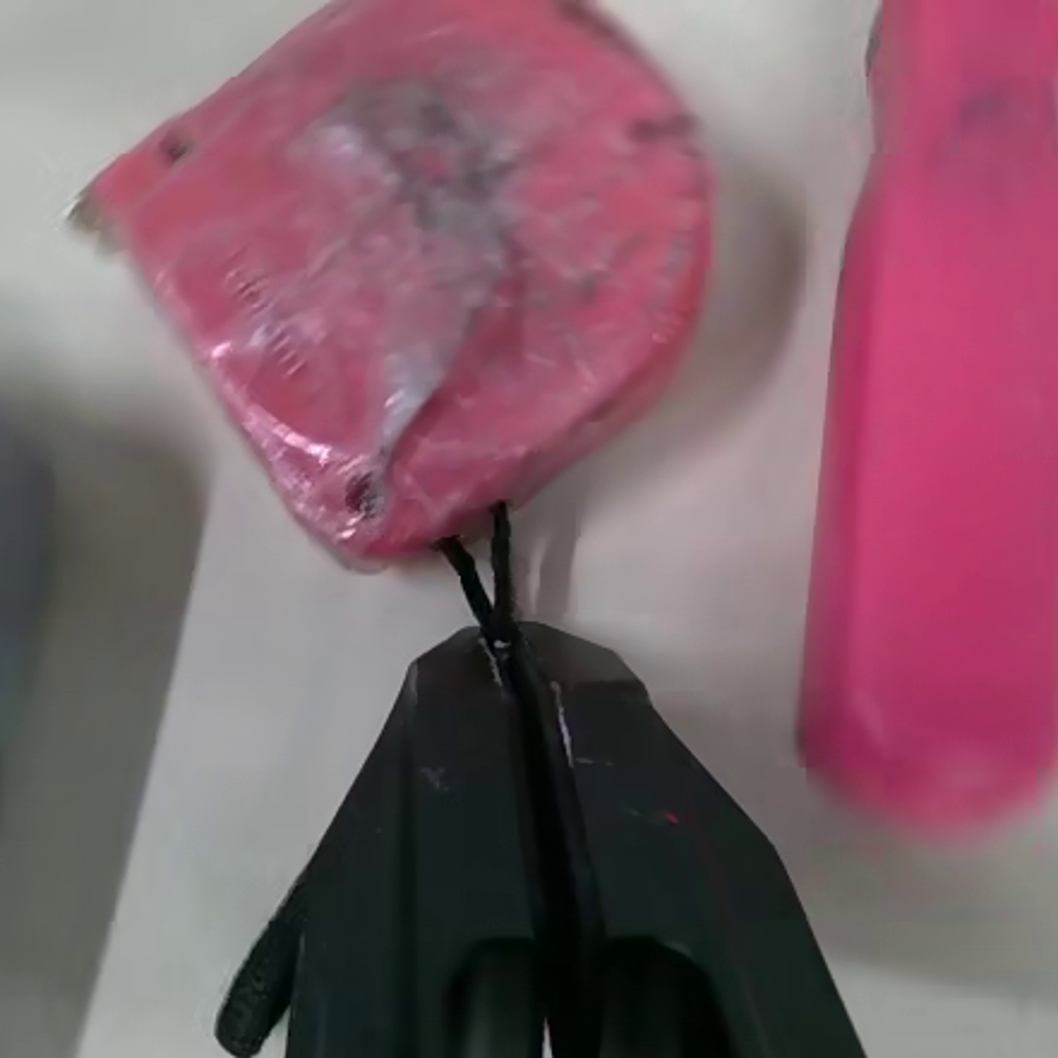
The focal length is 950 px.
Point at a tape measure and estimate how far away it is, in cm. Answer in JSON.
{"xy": [425, 265], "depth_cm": 9.3}
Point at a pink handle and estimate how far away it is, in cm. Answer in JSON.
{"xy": [939, 411], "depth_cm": 8.3}
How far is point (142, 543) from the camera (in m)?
0.111
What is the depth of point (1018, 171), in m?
0.088
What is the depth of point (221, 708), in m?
0.106
